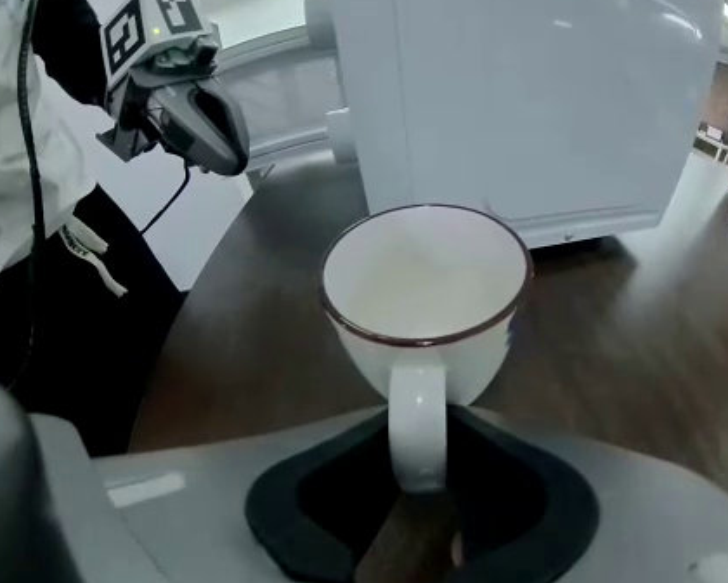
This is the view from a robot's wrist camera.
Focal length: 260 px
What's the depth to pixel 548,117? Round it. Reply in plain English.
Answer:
About 12 cm from the camera.
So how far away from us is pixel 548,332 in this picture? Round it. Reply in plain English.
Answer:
Roughly 15 cm from the viewpoint.
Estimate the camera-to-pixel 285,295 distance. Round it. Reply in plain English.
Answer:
That's 24 cm.
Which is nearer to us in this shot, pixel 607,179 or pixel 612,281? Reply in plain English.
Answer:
It's pixel 607,179.
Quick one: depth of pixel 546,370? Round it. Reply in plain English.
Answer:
It's roughly 13 cm from the lens.
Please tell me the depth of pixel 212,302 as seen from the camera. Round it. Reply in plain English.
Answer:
Estimated at 27 cm.
